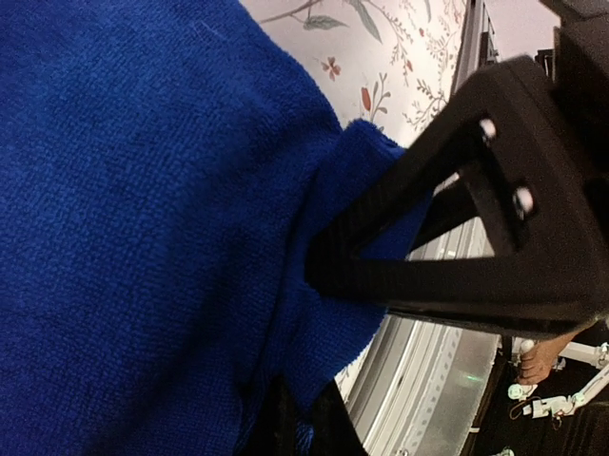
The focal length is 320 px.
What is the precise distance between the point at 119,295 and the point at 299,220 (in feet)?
0.18

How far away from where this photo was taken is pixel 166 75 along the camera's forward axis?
68 millimetres

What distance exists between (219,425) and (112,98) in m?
0.09

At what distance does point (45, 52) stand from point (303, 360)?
0.10 m

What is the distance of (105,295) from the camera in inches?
2.41

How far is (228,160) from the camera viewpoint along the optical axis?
0.08 metres

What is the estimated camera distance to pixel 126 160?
0.207 feet

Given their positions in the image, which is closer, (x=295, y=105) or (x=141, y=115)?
(x=141, y=115)

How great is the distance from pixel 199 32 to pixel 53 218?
0.06m

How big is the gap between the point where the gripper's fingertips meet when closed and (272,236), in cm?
4.9

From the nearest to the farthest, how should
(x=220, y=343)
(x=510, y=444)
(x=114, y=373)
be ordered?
1. (x=114, y=373)
2. (x=220, y=343)
3. (x=510, y=444)

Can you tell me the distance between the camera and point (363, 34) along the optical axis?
0.13 m

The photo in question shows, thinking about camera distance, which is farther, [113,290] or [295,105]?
[295,105]

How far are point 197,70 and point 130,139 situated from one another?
0.03 meters

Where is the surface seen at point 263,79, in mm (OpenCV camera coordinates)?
(-11, -42, 88)

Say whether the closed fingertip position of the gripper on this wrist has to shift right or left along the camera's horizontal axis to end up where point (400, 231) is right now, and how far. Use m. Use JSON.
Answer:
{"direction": "right", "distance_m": 0.027}

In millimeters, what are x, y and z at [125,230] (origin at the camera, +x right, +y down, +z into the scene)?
(-39, 2, 64)

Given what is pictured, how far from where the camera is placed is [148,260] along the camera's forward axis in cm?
6.8

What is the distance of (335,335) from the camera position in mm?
86

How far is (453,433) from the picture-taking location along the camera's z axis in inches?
14.38

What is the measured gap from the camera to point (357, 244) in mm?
89

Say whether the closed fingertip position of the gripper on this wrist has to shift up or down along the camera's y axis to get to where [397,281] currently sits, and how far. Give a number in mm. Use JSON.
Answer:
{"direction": "up", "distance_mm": 38}

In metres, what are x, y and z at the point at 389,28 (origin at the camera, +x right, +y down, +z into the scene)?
(0.048, -0.107, 0.152)

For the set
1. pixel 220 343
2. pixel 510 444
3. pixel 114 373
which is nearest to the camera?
pixel 114 373

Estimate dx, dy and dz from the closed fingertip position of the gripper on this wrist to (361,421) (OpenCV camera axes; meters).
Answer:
(0.036, 0.069, 0.077)

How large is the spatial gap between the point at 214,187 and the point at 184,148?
1.3 cm
